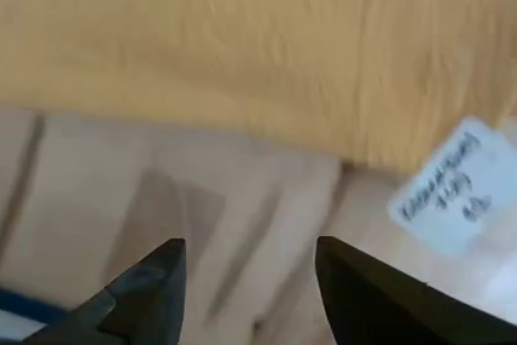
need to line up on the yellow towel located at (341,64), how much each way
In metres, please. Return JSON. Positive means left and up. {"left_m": -0.044, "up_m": 0.048}
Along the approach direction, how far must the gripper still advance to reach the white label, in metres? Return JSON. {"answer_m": 0.104}
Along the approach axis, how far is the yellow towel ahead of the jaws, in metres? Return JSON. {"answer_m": 0.084}
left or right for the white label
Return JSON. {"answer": "right"}
